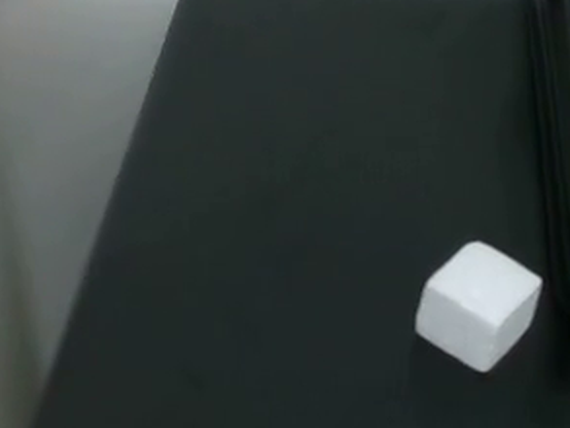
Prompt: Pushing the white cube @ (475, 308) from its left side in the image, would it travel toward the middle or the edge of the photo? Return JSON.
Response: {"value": "the edge"}

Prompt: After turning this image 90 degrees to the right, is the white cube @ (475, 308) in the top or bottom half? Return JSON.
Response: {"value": "bottom"}

